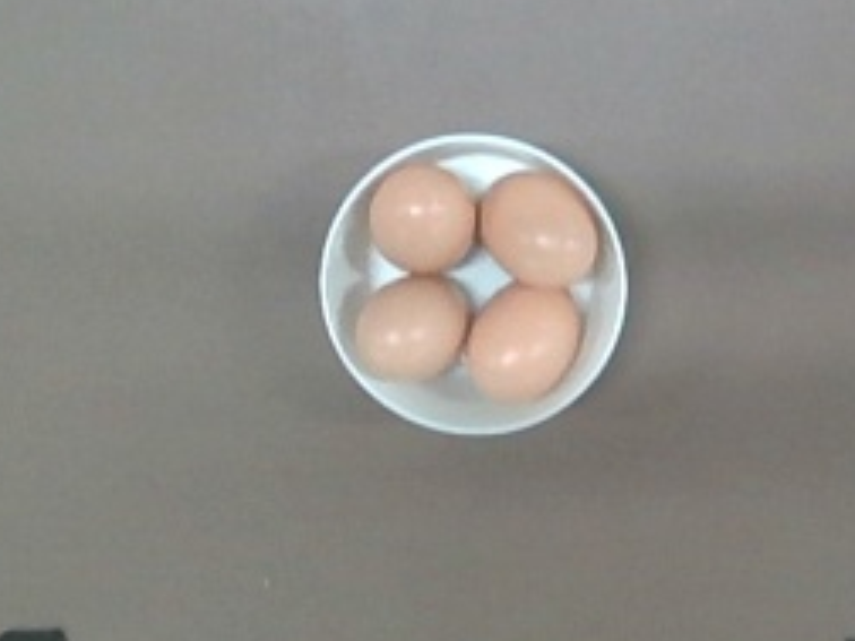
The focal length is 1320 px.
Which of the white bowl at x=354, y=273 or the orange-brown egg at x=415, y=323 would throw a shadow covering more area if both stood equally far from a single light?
the white bowl
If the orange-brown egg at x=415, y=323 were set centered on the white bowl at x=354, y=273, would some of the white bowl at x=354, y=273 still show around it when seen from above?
yes
